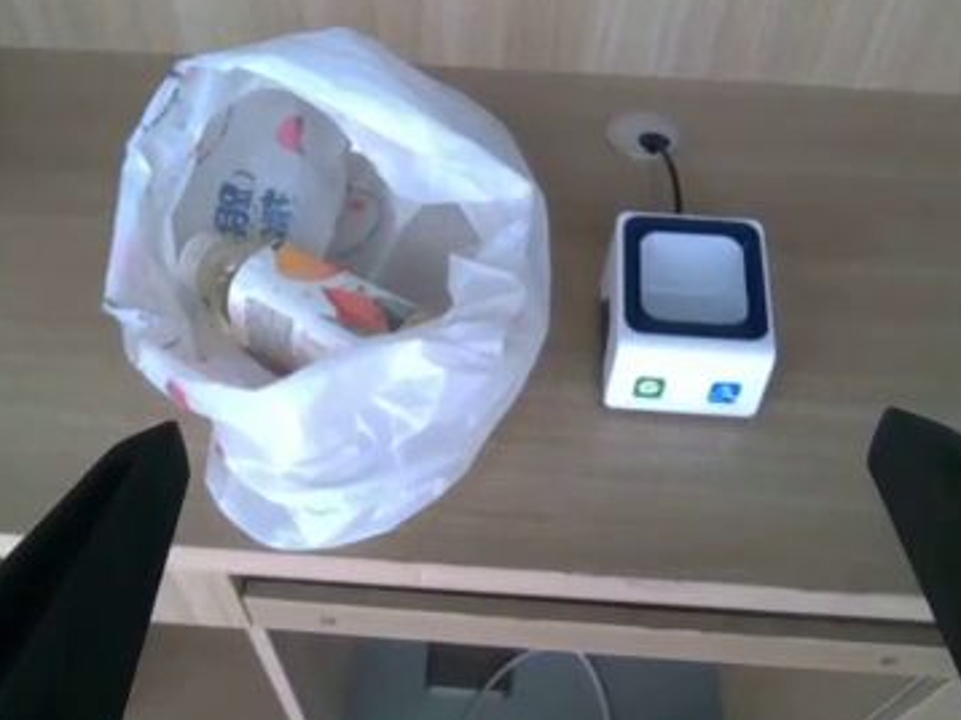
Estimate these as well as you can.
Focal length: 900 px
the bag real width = 0.255 m
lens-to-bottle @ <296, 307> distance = 0.521 m
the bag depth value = 0.605 m
